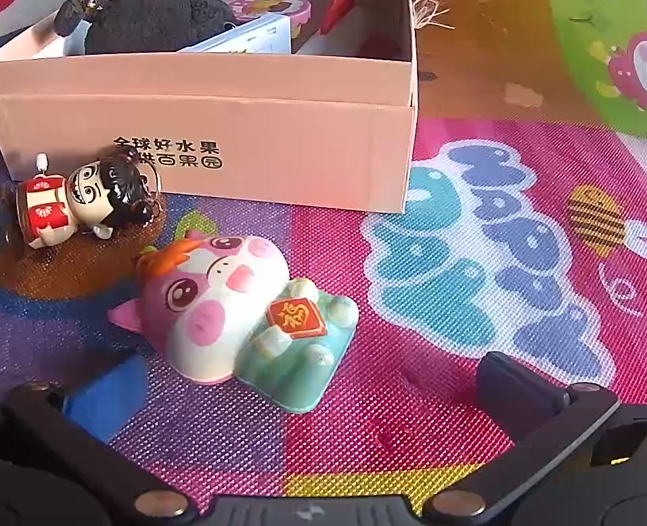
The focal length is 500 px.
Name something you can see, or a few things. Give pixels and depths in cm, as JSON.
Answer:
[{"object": "pink box", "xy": [202, 132], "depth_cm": 18.9}, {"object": "mat", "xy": [641, 3], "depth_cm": 31.5}]

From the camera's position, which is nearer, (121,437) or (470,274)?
(121,437)

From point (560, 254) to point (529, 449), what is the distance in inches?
5.83

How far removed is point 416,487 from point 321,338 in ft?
0.166

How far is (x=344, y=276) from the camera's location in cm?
18.7

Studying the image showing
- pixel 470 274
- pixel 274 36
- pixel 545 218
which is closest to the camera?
pixel 470 274

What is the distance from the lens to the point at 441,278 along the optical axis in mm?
187

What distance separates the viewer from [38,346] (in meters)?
0.158

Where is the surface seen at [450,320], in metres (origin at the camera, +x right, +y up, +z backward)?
(0.045, -0.020, -0.173)

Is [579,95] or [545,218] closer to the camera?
[545,218]

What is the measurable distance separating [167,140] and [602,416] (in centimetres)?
18.0

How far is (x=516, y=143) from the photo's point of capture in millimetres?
256

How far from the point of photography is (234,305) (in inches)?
5.18

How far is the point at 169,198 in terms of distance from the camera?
0.214 meters

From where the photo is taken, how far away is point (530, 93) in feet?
0.988

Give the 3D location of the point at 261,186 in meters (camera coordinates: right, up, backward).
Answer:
(-0.025, 0.031, -0.205)

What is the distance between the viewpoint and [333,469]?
0.441 feet

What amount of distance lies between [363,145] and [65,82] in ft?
0.411
